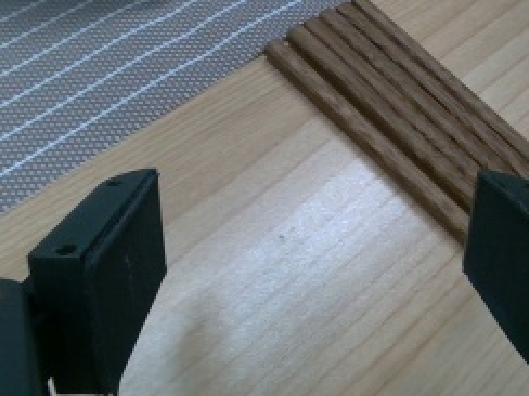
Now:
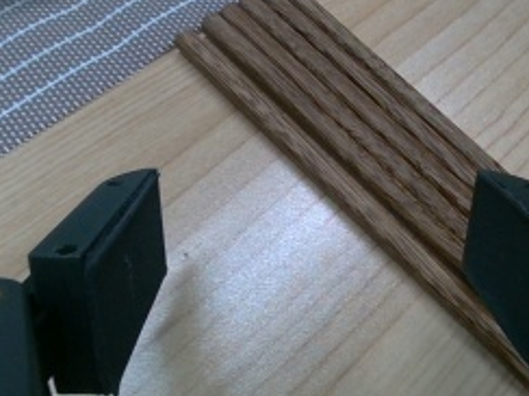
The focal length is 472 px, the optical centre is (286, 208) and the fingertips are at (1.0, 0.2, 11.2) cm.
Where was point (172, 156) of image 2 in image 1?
[264, 151]
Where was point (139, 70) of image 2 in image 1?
[231, 73]
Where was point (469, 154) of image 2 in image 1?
out of view
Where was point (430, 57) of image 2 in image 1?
[491, 71]
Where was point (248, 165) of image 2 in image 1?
[332, 161]
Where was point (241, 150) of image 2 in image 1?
[326, 147]
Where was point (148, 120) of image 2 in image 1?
[241, 118]
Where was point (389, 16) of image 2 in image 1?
[452, 32]
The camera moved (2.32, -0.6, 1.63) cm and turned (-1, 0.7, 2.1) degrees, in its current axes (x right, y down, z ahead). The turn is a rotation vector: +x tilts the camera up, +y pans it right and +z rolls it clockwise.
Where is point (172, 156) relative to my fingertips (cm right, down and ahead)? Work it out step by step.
Same point in image 1: (264, 151)
Lens distortion: small
Corrected for the turn = (264, 151) rotated by (1, -0.7, -2.1) degrees = (256, 144)
Shift in x = 256 - 172 = 84 px
Pixels from centre = 256 - 286 = -30 px
Depth = (focal length * move right - pixels from centre * move ahead) / shift = (472 * 2.32 - (-30) * 1.63) / 84 = (1095.04 - (-48.9)) / 84 = 1143.94 / 84 = 13.6 cm
Right of the camera = (x - centre x) * depth / focal length = (172 - 286) * 13.6 / 472 = -3.3 cm
Down from the camera = (y - centre y) * depth / focal length = (156 - 208) * 13.6 / 472 = -1.5 cm
From the fingertips = (right, down, depth) - fingertips = (-3.3, -1.5, 13.6) - (1.0, 0.2, 11.2) = (-4.3, -1.7, 2.4) cm
Is that point where the fingertips would close? no
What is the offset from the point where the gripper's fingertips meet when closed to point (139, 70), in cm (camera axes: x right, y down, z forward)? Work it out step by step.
Same point in image 1: (231, 73)
Lens distortion: small
Corrected for the turn = (231, 73) rotated by (1, -0.7, -2.1) degrees = (220, 66)
Shift in x = 220 - 139 = 81 px
Pixels from centre = 220 - 286 = -66 px
Depth = (focal length * move right - pixels from centre * move ahead) / shift = (472 * 2.32 - (-66) * 1.63) / 81 = (1095.04 - (-107.58)) / 81 = 1202.62 / 81 = 14.8 cm
Right of the camera = (x - centre x) * depth / focal length = (139 - 286) * 14.8 / 472 = -4.6 cm
Down from the camera = (y - centre y) * depth / focal length = (70 - 208) * 14.8 / 472 = -4.3 cm
From the fingertips = (right, down, depth) - fingertips = (-4.6, -4.3, 14.8) - (1.0, 0.2, 11.2) = (-5.6, -4.5, 3.6) cm
Is that point where the fingertips would close? no
